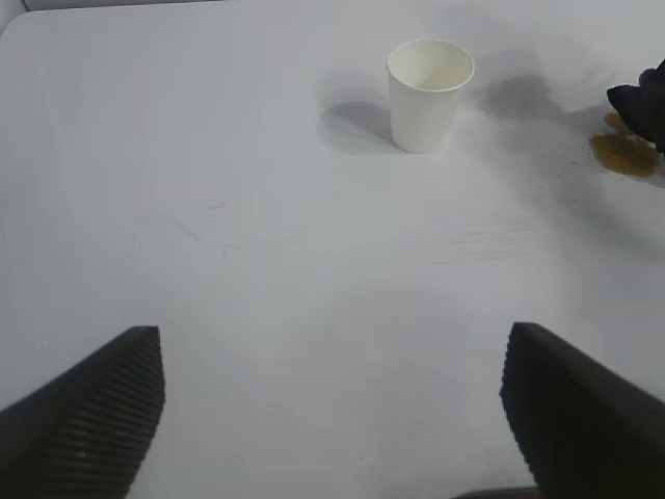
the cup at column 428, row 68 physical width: 6.2 centimeters
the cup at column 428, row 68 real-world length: 9.8 centimeters
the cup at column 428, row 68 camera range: 49.0 centimeters
